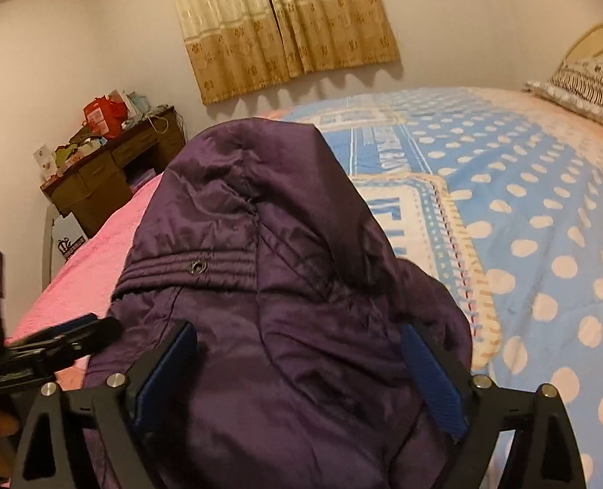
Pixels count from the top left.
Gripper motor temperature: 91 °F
What's farther from the viewpoint: the cluttered wooden desk at pixel (114, 170) or point (212, 69)? point (212, 69)
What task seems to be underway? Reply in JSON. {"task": "handling a purple jacket over a bed"}
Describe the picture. A gripper's jaws are at a dark purple padded jacket in front of a bed with blue polka-dot bedding, with a cluttered desk and a patterned curtain in the background.
please estimate depth for point (85, 311)
[mm] Leave out the unit. 313
the depth at point (502, 284) (mm)? Leave out the unit. 193
Depth ordering question: point (489, 348) in front of point (127, 104) relative to the camera? Yes or no? yes
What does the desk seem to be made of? The desk seems to be made of wood.
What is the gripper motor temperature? 91 °F
